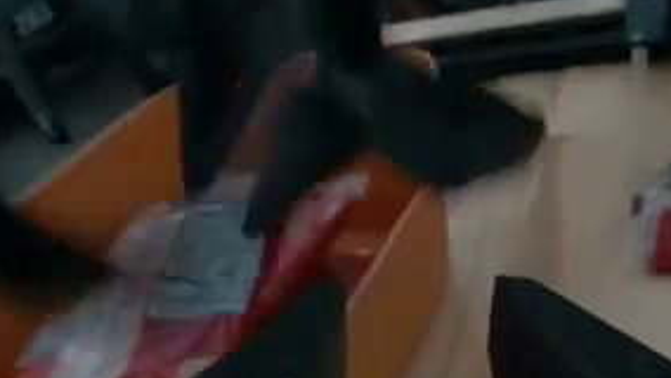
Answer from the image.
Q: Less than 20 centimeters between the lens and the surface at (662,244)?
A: No.
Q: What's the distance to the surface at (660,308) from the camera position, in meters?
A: Approximately 0.357 meters.
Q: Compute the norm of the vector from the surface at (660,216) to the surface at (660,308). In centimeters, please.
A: Best guess: 6.4 centimeters.
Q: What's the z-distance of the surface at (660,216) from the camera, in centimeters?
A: Somewhere near 40.1 centimeters.
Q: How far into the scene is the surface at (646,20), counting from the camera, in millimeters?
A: About 595 millimeters.
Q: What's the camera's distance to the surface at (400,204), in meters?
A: Roughly 0.414 meters from the viewpoint.
